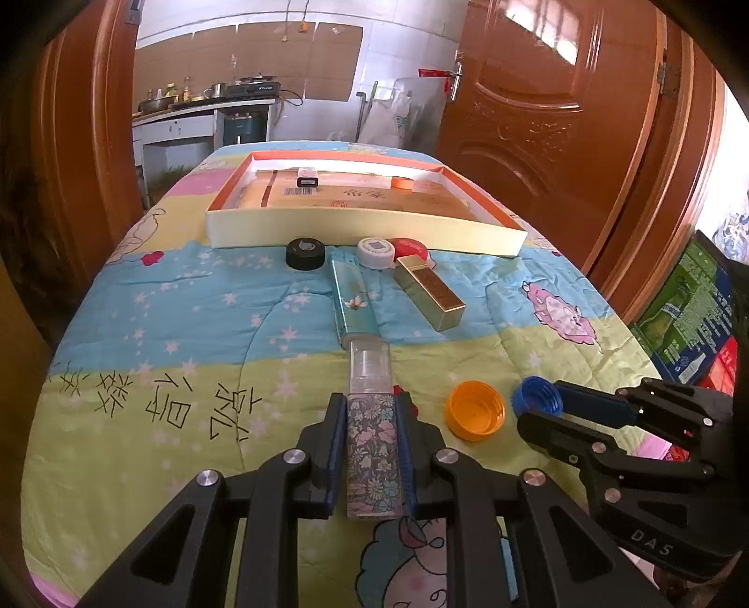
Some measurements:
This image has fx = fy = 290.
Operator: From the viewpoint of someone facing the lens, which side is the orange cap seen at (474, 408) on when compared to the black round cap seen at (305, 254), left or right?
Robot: left
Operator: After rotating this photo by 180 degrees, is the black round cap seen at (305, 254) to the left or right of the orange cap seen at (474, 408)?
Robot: right
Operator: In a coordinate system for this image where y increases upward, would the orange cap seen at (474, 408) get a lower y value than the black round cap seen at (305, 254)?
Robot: yes
